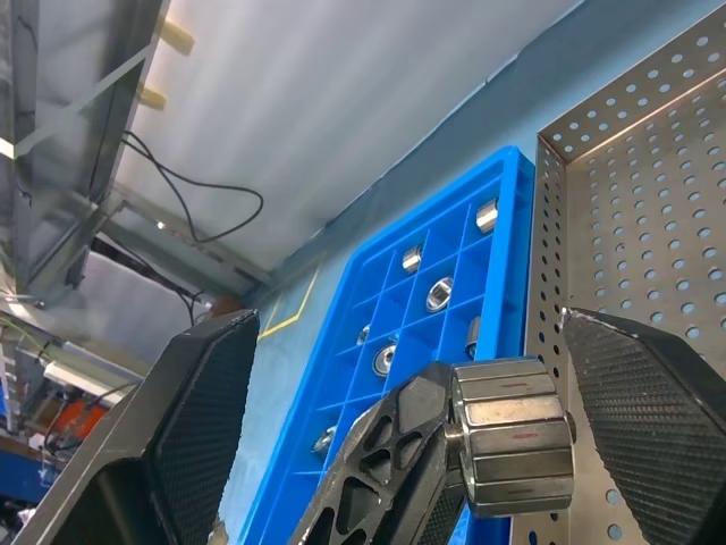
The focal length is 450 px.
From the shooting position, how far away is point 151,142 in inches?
33.45

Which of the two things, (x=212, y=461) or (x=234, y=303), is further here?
(x=234, y=303)

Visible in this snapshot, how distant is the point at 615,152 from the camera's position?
1.120 ft

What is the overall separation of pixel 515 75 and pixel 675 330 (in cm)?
45.9

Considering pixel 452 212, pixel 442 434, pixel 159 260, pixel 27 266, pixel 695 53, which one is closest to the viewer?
pixel 442 434

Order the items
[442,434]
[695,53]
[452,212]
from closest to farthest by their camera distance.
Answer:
[442,434], [695,53], [452,212]

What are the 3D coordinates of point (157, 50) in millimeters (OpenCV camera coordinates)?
(-315, -353, 697)

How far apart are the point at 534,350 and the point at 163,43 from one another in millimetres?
712

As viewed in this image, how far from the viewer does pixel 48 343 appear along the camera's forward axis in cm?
88.9

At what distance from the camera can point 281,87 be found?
2.380ft

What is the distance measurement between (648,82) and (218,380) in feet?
1.209

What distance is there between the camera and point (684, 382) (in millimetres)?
67

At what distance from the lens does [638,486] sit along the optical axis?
7.8cm

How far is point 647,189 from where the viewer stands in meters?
0.299

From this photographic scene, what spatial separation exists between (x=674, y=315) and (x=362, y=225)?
1.778 feet

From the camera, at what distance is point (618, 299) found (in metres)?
0.267

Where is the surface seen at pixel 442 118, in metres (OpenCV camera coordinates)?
(0.137, -0.252, 0.719)

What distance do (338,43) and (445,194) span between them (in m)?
0.383

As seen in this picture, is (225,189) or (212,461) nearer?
(212,461)

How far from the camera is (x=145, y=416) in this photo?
64 mm

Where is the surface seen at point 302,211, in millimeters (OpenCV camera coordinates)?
(-115, -132, 933)

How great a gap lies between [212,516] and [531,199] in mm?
292

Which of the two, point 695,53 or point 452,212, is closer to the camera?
point 695,53
